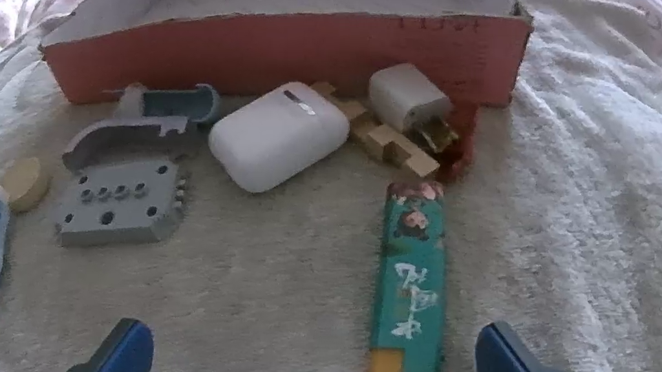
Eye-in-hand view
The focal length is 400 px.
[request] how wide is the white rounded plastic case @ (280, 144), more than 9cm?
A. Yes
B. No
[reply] B
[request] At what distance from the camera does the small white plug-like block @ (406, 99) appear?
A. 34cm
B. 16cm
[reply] B
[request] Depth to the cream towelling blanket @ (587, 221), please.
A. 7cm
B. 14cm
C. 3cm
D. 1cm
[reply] B
